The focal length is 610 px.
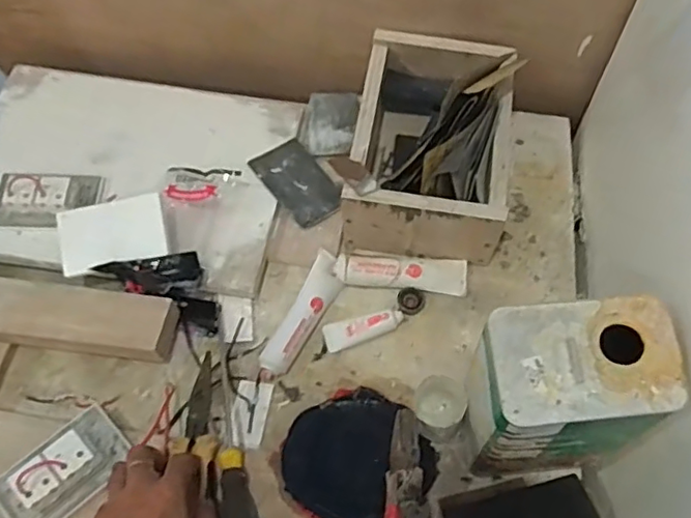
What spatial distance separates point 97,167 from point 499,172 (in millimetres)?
517

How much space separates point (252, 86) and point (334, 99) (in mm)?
187

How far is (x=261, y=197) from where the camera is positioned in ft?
2.703

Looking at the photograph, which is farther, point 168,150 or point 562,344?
point 168,150

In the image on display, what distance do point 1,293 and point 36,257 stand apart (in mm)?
61

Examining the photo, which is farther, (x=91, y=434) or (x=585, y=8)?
(x=585, y=8)

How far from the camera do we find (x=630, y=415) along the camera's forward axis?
1.533 ft

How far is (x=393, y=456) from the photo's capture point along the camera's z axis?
54.1 cm

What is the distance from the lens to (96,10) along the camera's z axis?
3.159 ft

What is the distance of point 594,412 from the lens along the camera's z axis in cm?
46.6

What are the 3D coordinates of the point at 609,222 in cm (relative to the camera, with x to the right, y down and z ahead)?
(34.9, -4.8, 76.6)

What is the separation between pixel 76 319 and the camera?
73.1 cm

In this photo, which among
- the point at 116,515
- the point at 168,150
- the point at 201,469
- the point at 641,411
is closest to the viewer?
the point at 641,411

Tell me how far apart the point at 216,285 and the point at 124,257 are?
10.5cm

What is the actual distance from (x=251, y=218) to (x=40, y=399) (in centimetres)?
31.8

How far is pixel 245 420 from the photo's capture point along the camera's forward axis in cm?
71.5

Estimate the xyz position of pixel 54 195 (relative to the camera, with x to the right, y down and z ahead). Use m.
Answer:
(-0.341, -0.073, 0.798)

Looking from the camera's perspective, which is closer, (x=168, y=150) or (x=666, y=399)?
(x=666, y=399)

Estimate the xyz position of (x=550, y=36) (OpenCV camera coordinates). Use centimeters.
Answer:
(28.7, -30.5, 83.2)

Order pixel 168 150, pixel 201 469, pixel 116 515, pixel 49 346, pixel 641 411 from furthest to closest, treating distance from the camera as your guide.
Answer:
pixel 168 150
pixel 49 346
pixel 201 469
pixel 116 515
pixel 641 411

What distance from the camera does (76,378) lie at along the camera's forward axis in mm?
759

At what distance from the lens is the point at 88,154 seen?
86.2 cm

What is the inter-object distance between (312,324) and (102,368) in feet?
0.815
